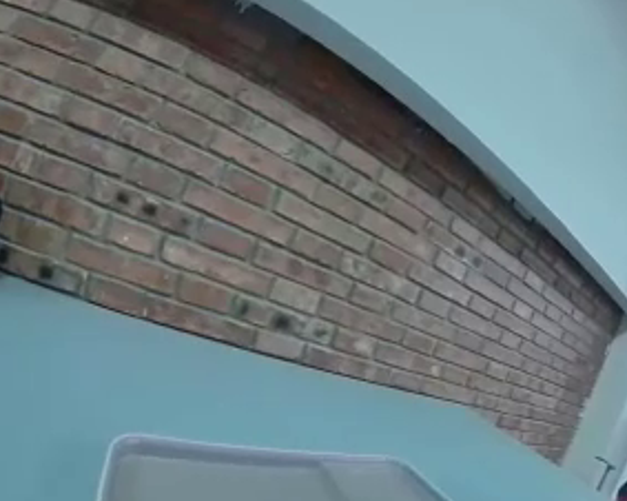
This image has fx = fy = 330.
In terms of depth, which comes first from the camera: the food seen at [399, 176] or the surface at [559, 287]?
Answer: I don't see any food in this image.
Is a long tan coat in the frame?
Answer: No.
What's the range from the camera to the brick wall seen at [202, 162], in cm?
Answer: 76.4 cm from the camera.
